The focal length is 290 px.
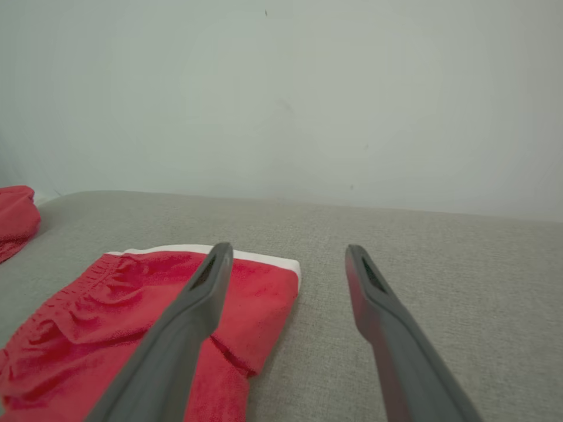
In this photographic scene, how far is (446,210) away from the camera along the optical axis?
0.594 meters

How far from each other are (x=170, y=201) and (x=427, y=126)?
1.532 feet

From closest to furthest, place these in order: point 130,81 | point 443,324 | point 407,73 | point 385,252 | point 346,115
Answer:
point 443,324
point 385,252
point 407,73
point 346,115
point 130,81

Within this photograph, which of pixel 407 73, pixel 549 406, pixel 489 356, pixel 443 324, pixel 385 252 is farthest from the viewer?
pixel 407 73

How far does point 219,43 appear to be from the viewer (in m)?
0.591

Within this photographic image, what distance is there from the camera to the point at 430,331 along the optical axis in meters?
0.191

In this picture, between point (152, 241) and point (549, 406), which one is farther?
point (152, 241)

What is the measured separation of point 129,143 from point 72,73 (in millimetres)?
205

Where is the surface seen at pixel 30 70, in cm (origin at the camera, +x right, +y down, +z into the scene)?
(-66.4, -37.4, 79.3)

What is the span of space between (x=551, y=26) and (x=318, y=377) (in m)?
0.577

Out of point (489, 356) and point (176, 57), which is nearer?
point (489, 356)

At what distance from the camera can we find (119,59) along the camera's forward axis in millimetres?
685

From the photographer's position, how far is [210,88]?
0.642 m

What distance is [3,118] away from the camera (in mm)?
936

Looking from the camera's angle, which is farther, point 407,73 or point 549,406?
point 407,73

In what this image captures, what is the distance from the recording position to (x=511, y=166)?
1.682 feet

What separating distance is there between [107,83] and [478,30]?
779 millimetres

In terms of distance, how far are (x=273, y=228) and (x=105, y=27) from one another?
0.643 m

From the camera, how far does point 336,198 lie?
2.195 ft

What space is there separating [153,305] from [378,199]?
548 mm

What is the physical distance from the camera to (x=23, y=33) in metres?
0.738

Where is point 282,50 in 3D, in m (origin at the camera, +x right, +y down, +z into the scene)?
(0.002, -0.297, 0.555)

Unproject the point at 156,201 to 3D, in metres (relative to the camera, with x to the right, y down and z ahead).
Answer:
(-0.196, -0.014, 0.463)
